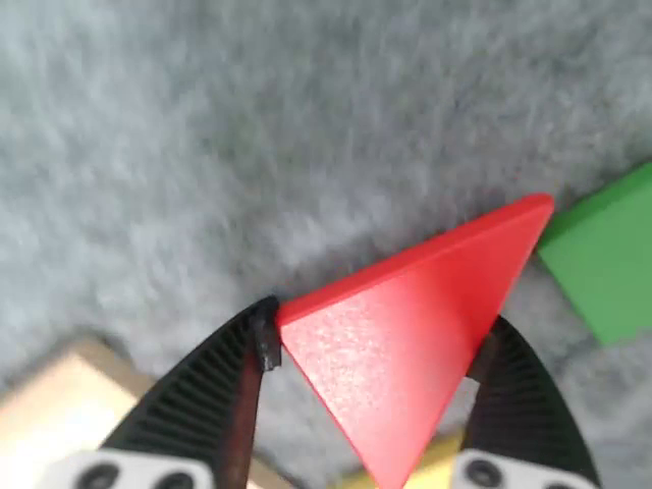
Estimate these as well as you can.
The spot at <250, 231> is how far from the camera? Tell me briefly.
Looks like 112 millimetres.
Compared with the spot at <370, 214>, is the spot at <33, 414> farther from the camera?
Yes
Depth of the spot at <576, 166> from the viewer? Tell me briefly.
Approximately 100 millimetres.
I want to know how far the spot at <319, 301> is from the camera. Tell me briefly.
Around 108 millimetres.
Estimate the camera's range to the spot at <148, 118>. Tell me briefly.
It's roughly 100 millimetres from the lens.
